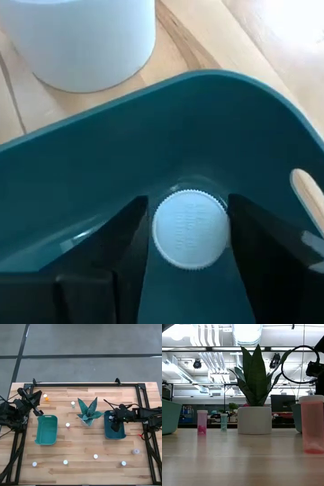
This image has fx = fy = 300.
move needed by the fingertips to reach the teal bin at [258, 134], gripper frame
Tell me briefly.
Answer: 2.7cm right, 2.3cm up and 2.1cm forward, gripper frame.
